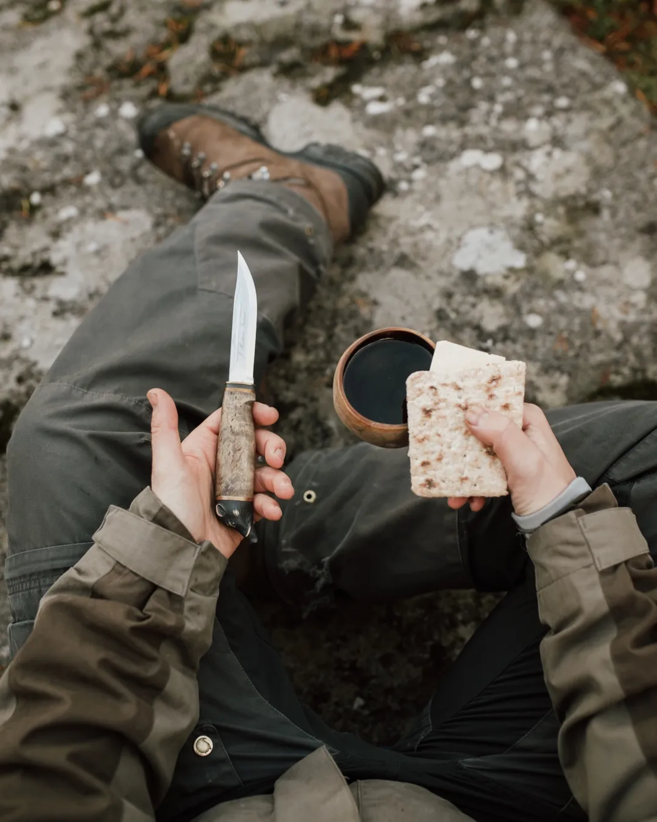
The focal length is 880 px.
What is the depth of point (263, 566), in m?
0.845
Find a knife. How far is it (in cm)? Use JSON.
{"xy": [239, 414], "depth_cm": 70.2}
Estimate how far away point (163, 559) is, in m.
0.635
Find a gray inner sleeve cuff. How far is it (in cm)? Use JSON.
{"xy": [554, 506], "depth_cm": 64.4}
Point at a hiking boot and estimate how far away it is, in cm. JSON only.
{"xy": [253, 158], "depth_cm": 100.8}
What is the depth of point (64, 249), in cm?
105.5
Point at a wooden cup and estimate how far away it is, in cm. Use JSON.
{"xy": [350, 412], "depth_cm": 68.9}
